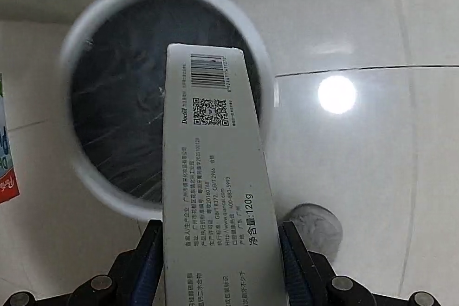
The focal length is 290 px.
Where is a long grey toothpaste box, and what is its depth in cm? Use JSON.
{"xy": [223, 211], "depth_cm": 10.8}
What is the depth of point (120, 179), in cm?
31.2
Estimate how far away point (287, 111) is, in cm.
46.6
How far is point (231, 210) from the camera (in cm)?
10.9
